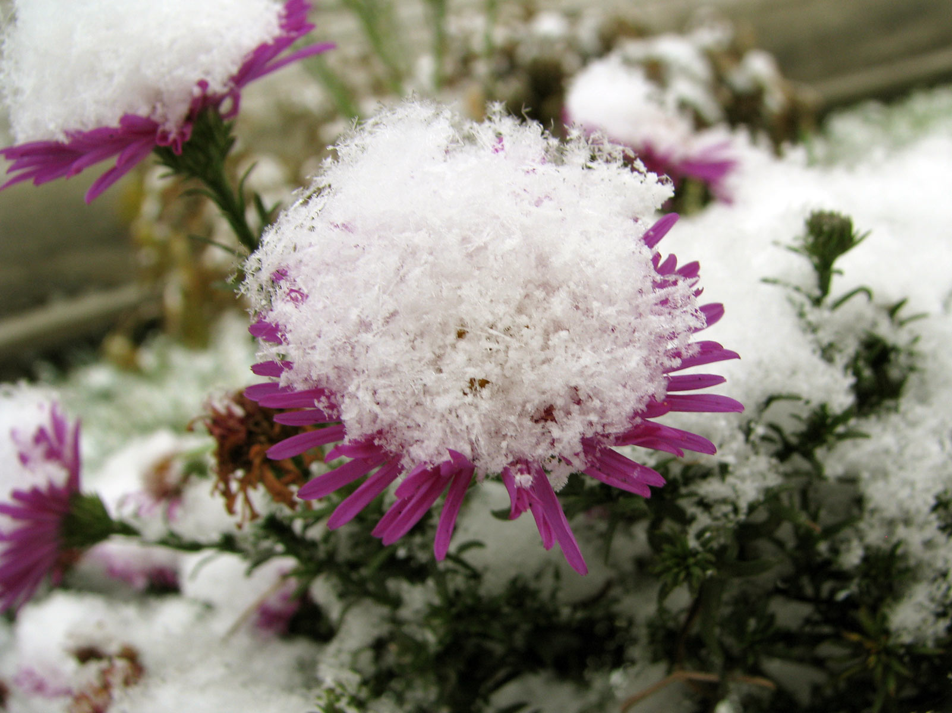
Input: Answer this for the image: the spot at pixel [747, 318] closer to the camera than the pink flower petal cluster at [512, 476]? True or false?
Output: False.
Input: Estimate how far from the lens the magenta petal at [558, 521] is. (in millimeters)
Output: About 53 mm.
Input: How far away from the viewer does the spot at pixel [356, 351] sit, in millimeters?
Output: About 53 mm.
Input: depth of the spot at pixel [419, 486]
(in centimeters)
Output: About 5.4 cm.
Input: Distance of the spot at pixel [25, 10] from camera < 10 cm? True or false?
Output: True.
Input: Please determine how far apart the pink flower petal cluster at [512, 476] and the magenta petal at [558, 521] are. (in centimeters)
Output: About 0.4 cm.
